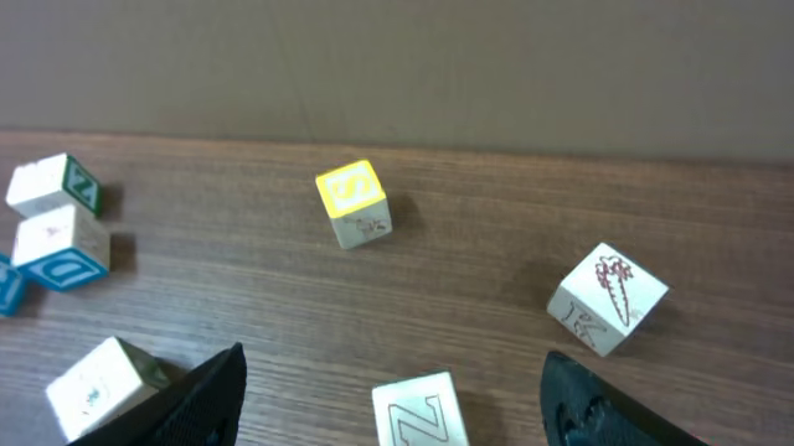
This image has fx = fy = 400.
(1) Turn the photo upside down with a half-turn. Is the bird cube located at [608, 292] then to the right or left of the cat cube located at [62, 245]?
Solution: left
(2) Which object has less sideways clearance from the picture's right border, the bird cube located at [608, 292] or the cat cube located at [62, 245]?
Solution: the bird cube
